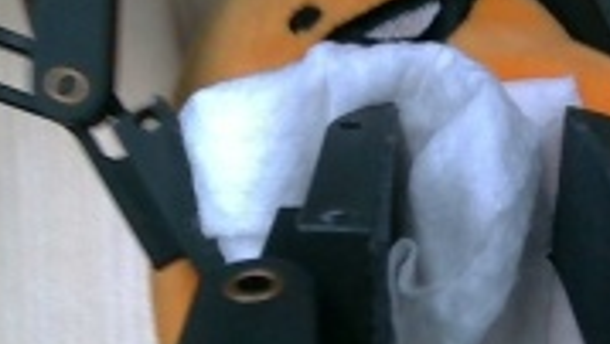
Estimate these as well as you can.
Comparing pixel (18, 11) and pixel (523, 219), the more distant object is pixel (18, 11).
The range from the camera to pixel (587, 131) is 8.2 centimeters.
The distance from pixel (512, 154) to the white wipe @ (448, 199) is 0.9 centimeters.
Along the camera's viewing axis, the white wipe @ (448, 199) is 8.3 centimeters out.
